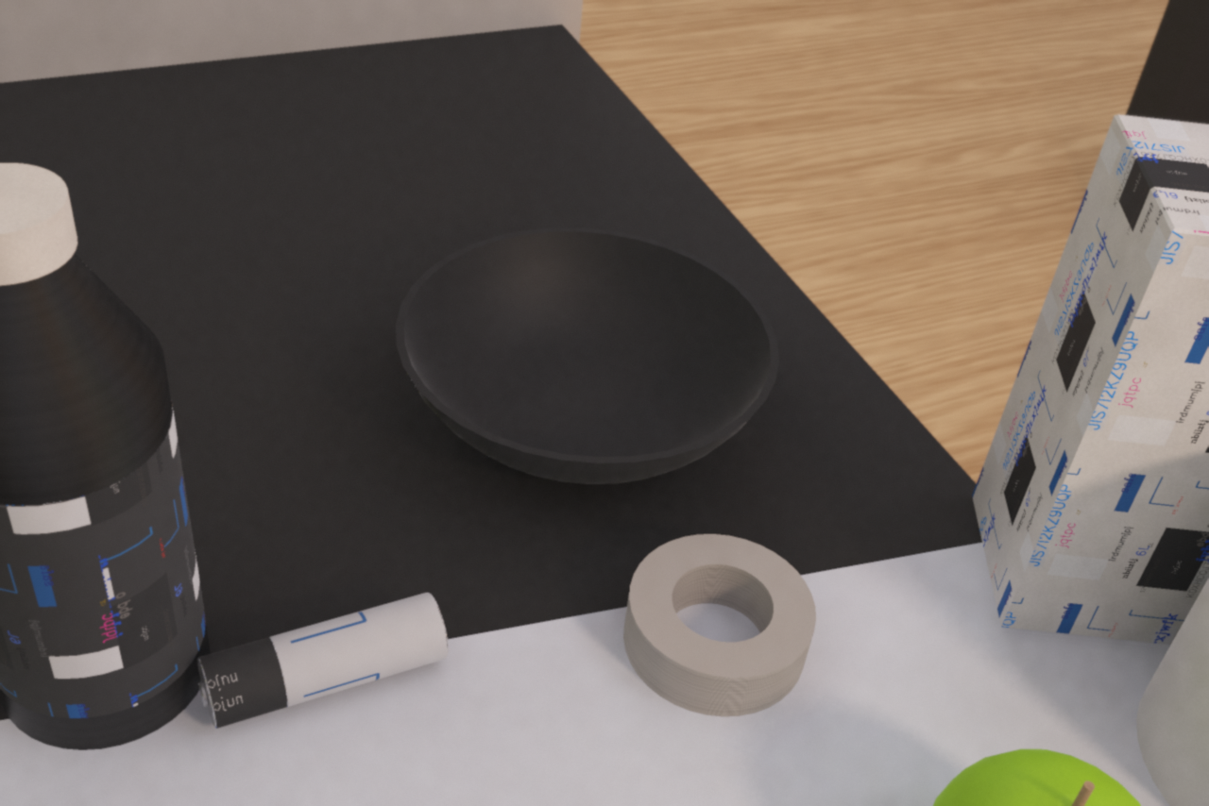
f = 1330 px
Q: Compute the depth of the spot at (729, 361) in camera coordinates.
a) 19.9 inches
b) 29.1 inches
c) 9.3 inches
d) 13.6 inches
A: a
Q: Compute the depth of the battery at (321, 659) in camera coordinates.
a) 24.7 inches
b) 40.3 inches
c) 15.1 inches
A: c
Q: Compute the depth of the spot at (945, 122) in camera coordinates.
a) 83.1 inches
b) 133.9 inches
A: a
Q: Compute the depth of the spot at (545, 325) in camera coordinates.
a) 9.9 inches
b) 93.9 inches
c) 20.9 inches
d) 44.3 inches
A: c
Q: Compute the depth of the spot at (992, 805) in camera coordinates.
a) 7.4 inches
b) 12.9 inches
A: b
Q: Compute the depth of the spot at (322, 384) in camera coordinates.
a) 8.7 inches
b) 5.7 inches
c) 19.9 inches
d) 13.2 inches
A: c
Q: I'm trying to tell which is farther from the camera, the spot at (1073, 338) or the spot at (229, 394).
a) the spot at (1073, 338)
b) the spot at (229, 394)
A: b
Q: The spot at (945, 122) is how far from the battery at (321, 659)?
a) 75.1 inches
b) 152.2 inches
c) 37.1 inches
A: a
